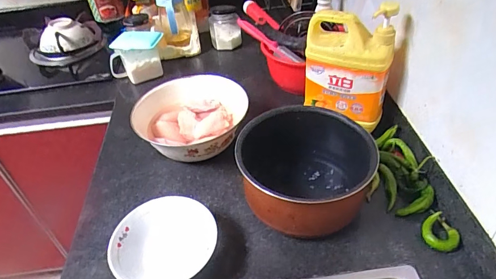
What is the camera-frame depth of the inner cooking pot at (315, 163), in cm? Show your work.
Opposite edges: (234, 157), (380, 157)
Real size across the line of sight: about 22.9 cm
Size in the image = 380 - 234 = 146 px
Focal length: about 360 px
Distance from the camera = focal length * real size / size in the image = 360 * 22.9 / 146 = 56.5 cm
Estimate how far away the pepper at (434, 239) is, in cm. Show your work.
Opposite edges: (426, 218), (454, 250)
Real size across the line of sight: about 6.1 cm
Size in the image = sqrt((454 - 426)^2 + (250 - 218)^2) = 43 px
Distance from the camera = focal length * real size / size in the image = 360 * 6.1 / 43 = 51.1 cm
